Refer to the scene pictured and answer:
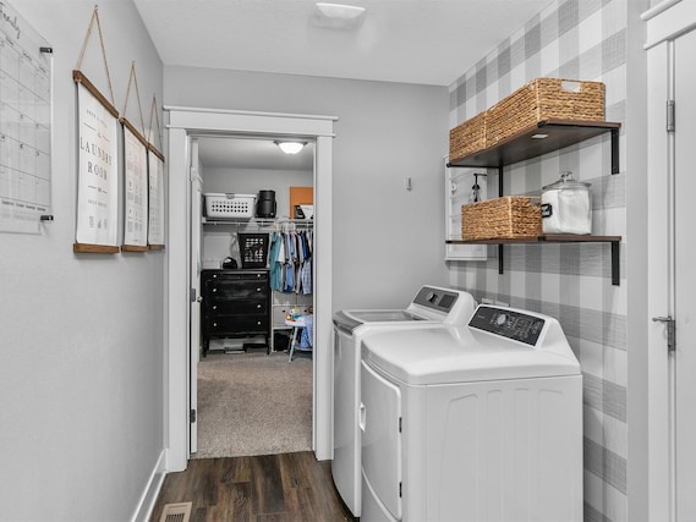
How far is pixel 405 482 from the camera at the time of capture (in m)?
1.59

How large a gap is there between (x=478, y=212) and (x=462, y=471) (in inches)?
42.4

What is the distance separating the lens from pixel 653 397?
5.34 feet

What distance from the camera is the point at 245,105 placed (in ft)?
8.85

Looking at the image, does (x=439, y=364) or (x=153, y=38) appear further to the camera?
(x=153, y=38)

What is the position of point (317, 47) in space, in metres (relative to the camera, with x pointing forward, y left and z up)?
(2.40, 0.16, 1.12)

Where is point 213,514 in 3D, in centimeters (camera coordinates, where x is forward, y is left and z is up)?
(220, 64, -121)

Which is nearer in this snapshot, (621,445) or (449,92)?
(621,445)

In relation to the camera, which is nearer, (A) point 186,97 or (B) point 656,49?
(B) point 656,49

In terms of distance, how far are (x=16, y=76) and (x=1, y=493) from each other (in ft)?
2.92

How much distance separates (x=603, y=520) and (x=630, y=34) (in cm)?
177

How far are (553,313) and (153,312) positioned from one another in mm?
1917

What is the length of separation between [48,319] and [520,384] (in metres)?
1.49

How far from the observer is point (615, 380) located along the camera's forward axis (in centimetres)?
167

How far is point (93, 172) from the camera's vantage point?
4.78 ft

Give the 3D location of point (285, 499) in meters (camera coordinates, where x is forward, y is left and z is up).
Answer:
(2.33, 0.32, -1.21)

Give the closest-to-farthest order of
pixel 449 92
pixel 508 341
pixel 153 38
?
pixel 508 341 < pixel 153 38 < pixel 449 92

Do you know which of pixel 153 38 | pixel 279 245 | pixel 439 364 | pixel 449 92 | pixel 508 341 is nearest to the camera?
pixel 439 364

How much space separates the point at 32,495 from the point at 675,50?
2285mm

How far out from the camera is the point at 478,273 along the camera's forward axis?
266 centimetres

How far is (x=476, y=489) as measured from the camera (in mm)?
1597

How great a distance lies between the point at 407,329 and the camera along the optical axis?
2.17m

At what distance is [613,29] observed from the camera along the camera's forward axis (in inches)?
65.9
